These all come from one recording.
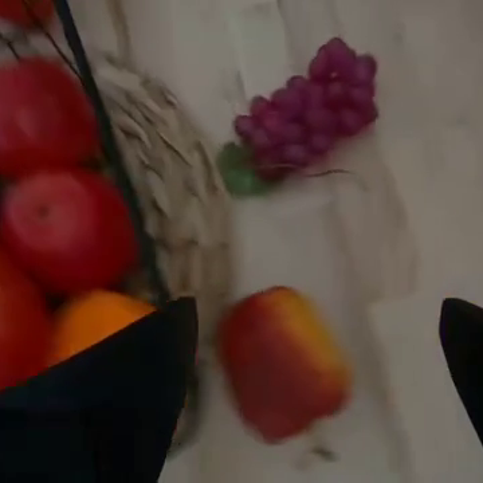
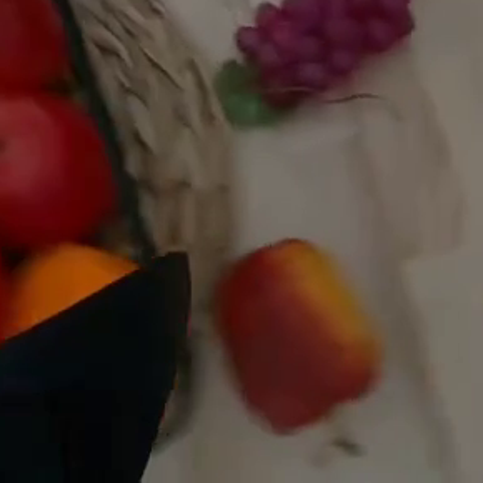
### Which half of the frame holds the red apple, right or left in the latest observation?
Left

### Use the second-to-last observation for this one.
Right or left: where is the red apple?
Left

